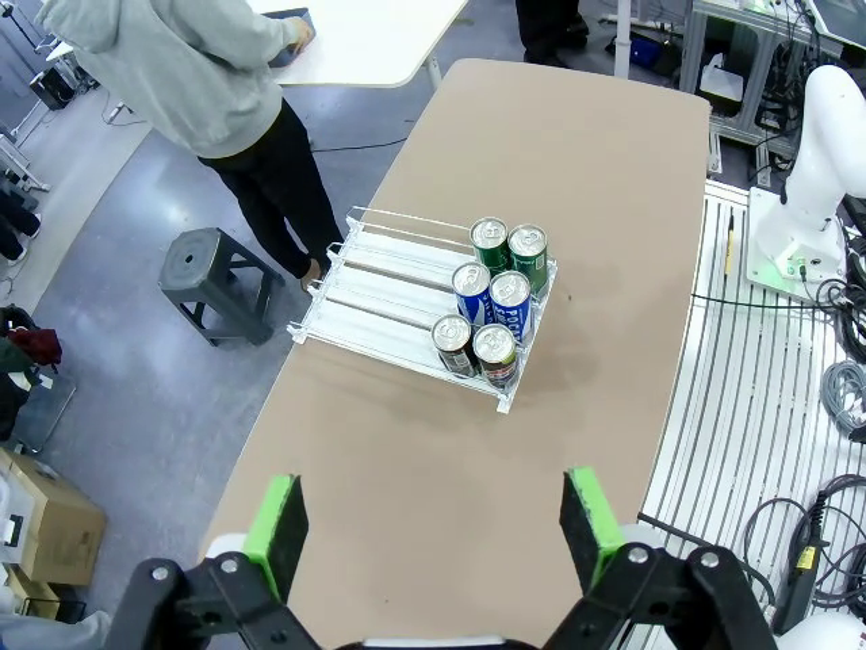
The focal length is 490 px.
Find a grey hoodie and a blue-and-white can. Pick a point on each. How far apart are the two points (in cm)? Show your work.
Grey hoodie: pixel (184, 61), depth ≈ 82.0 cm
Blue-and-white can: pixel (509, 290), depth ≈ 60.2 cm
Offset across the image ≈ 80.2 cm
Depth offset = 82.0 - 60.2 = 21.8 cm
Straight-line distance = √(offset across the image² + depth offset²) = √(80.2² + 21.8²) = 83.1 cm
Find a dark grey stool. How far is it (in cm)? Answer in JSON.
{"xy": [196, 276], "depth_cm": 156.7}
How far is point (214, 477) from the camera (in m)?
1.684
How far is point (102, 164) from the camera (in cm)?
287.5
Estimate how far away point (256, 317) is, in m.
1.810
